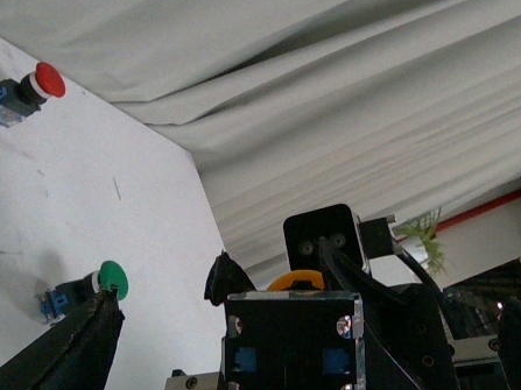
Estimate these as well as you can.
(1) How distant is the red-capped button at column 49, row 79 from the gripper fingertips?
Solution: 0.441 m.
